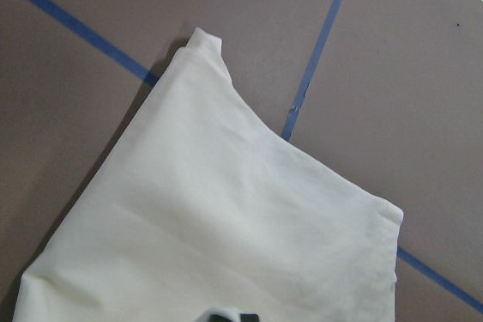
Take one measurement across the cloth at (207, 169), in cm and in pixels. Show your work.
Physical span: about 22.1 cm
Endpoints: (207, 33), (207, 309)
Span in the image = 309 - 33 = 276 px
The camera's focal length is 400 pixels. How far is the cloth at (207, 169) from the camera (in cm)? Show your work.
Depth = focal length * physical span / span in the image = 400 * 22.1 / 276 = 32.0 cm
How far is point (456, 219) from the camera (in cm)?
46.0
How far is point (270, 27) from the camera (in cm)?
38.5
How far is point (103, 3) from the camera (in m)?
0.311
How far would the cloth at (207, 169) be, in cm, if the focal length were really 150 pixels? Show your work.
Depth = focal length * physical span / span in the image = 150 * 22.1 / 276 = 12.0 cm
